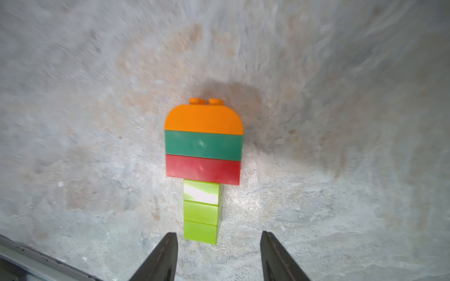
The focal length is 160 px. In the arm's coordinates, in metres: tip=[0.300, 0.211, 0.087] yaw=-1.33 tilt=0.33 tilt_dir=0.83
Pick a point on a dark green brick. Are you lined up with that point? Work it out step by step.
Dark green brick: pixel (186, 143)
Spot straight below the gripper: (232, 186)
Gap right in the image: about -0.031 m
Gap up in the image: about 0.048 m
Image right, in the arm's axes = (cos(yaw), sin(yaw)) = (cos(-1.33), sin(-1.33)) = (0.238, -0.971)
Image up, in the arm's axes = (-sin(yaw), cos(yaw)) = (0.971, 0.238)
Move = gap right * image right + gap up * image up = -0.031 * (0.238, -0.971) + 0.048 * (0.971, 0.238) = (0.039, 0.042) m
Goal = tip + move = (0.300, 0.211) + (0.039, 0.042) = (0.339, 0.253) m
Distance to move = sqrt(0.039^2 + 0.042^2) = 0.057 m
Lined up (within 0.02 m)? 0.057 >= 0.02, so no
